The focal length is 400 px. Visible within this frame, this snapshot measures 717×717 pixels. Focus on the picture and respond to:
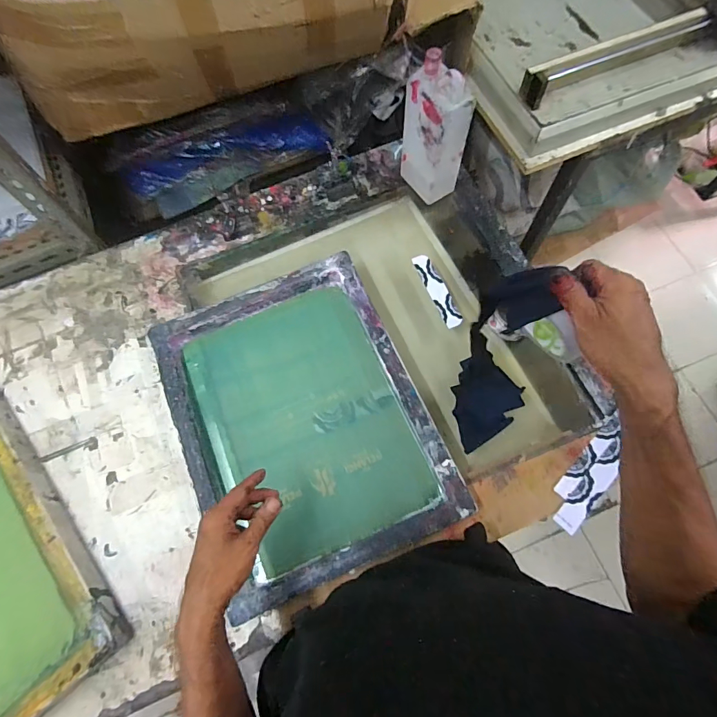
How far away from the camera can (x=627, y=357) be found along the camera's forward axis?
33.9 centimetres

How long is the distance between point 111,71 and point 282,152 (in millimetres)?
443

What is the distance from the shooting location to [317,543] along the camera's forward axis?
56.8 centimetres

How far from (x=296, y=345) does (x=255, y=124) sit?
62.2cm

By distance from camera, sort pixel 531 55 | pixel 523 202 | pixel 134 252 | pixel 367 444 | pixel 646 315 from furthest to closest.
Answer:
pixel 523 202 > pixel 531 55 > pixel 134 252 > pixel 367 444 > pixel 646 315

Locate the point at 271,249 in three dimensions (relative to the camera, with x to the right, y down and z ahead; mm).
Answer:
(-162, -203, 749)

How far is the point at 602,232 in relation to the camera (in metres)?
1.524

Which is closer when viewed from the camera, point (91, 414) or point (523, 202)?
point (91, 414)

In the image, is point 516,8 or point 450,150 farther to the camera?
point 516,8

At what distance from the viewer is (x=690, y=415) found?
1.391m

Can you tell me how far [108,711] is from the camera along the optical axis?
507mm

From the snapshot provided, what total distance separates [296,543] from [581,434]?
17.52 inches

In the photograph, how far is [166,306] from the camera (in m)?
0.704

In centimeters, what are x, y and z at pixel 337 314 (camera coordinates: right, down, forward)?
(-3.5, -7.3, 66.9)

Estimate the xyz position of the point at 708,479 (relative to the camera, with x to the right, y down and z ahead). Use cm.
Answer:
(116.4, 40.3, 133.8)

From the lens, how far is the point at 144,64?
1.920 ft

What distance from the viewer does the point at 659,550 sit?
0.356 m

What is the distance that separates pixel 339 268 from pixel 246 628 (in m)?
0.540

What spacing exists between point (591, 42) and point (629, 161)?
614 mm

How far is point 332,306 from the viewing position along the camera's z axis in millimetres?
675

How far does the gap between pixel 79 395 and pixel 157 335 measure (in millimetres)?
162

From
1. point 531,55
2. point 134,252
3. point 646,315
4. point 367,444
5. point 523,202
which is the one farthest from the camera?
point 523,202

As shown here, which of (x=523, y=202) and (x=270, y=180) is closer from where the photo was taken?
(x=270, y=180)
